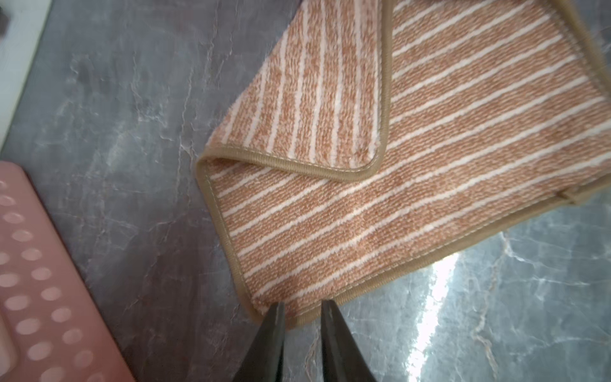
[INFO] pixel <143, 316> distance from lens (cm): 15
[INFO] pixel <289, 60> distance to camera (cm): 15
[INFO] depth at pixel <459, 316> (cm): 12
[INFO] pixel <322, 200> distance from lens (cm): 14
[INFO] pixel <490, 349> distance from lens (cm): 12
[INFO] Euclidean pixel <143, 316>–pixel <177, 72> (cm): 17
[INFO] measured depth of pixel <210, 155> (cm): 15
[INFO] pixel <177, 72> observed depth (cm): 17
